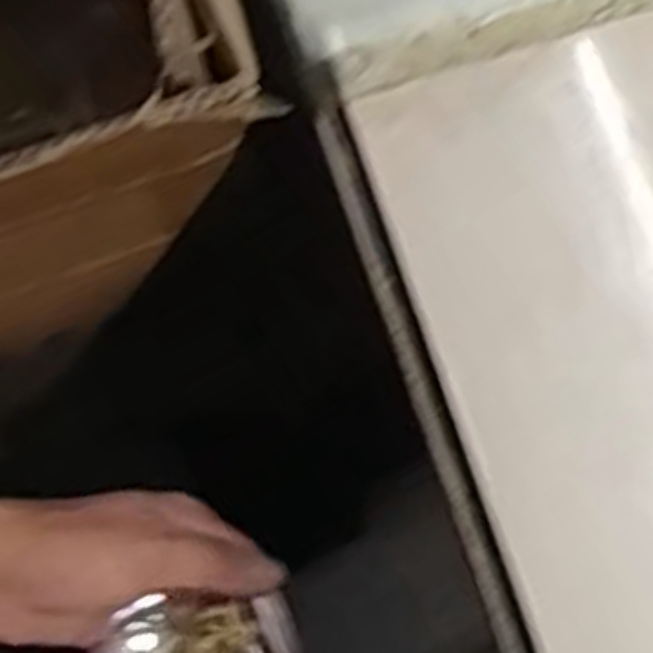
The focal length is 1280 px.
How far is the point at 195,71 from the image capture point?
16.45 inches

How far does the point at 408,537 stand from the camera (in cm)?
99.4

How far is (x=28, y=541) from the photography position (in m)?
0.491

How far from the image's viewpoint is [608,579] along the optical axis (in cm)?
37.5

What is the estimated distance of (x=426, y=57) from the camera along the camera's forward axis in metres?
0.400

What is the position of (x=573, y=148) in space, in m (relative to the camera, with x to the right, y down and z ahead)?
(0.077, -0.055, 0.393)

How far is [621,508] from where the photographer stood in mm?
378

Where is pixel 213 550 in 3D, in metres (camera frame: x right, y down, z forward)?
(-0.045, 0.088, 0.517)

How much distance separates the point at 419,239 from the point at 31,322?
285mm

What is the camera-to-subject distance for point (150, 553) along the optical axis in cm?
50.5

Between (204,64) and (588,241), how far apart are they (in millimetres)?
138

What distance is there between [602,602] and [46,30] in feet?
1.841

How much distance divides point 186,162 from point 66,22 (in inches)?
14.92

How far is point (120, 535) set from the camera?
1.640ft

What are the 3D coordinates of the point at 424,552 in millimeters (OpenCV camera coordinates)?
(75, 171, 994)

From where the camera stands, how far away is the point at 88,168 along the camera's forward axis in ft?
1.404
